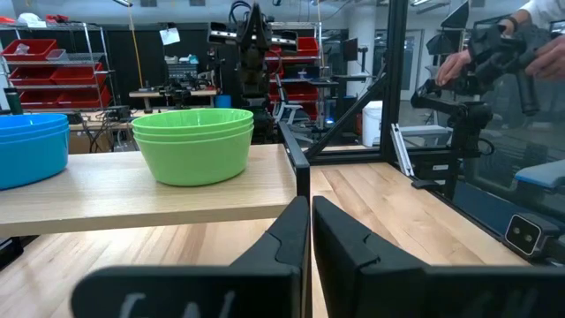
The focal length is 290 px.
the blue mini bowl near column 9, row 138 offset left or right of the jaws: 261 mm left
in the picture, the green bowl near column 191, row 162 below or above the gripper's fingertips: above
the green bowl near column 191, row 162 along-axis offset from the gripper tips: 137 mm
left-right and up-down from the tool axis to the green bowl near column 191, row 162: 92 mm left, then 31 mm down
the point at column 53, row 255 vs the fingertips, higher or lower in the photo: lower
